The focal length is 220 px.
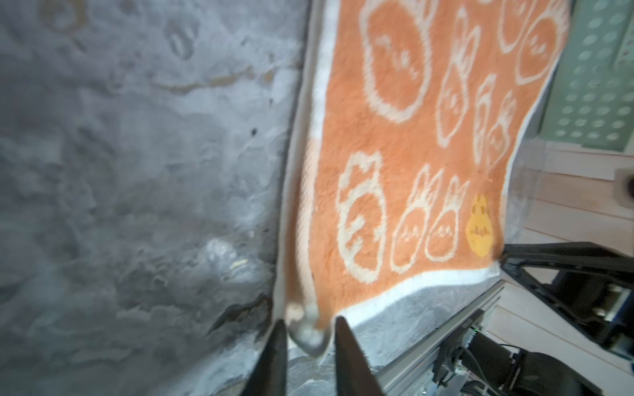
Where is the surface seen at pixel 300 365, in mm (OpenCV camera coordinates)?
(-6, 87, 127)

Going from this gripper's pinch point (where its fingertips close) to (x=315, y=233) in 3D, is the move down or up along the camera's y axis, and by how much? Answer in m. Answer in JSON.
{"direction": "up", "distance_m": 0.039}

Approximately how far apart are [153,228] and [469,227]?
0.789ft

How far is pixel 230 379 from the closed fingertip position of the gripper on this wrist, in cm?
4.1

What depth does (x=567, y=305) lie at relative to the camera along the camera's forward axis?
199 mm

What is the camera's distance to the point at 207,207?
0.072 m

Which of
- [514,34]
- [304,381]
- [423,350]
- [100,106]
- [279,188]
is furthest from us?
[423,350]

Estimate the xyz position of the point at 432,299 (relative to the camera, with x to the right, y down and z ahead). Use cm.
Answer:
(13.2, 9.7, 24.0)

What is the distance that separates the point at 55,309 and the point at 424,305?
262 mm

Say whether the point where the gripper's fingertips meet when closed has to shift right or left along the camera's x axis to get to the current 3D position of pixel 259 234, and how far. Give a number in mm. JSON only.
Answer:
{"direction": "left", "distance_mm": 19}

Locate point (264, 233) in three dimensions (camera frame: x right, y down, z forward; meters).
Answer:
(-0.018, 0.011, 0.088)

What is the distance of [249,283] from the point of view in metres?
0.090

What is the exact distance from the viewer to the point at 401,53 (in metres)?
0.098

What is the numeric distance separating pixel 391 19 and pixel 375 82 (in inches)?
0.91

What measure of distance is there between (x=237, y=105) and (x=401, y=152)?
8.6 centimetres

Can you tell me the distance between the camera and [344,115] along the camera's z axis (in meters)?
0.091

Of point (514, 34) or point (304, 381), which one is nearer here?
point (304, 381)

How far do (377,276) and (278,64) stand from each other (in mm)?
117

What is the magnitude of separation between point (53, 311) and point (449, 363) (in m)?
0.454

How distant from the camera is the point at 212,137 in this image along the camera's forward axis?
0.220ft

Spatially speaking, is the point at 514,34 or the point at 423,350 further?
the point at 423,350

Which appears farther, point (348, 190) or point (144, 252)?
point (348, 190)

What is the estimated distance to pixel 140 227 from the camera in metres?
0.062

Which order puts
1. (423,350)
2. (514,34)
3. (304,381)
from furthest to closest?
(423,350) > (514,34) > (304,381)

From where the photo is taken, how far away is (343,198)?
0.102 m

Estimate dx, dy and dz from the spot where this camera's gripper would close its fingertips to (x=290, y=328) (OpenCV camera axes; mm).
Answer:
(-8, -1, 1)

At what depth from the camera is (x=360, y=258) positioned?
0.399 feet
